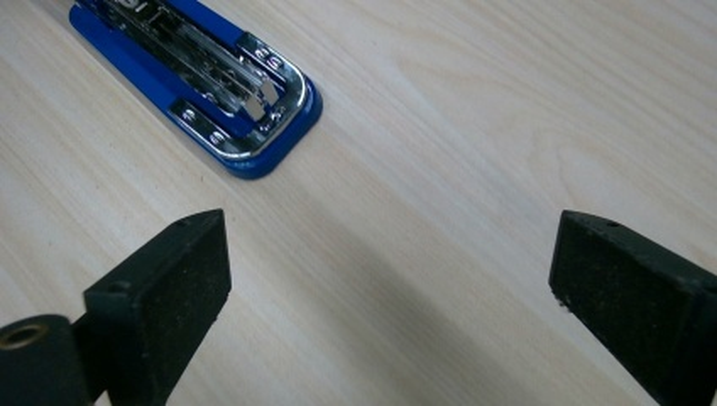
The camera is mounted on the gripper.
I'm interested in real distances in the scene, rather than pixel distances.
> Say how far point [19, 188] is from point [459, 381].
~220 millimetres
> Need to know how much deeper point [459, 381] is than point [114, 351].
~90 millimetres
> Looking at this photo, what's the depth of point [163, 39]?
~176 millimetres
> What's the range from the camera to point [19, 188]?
~174 millimetres
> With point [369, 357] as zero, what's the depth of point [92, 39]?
~25 millimetres
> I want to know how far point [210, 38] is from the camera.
~176 millimetres
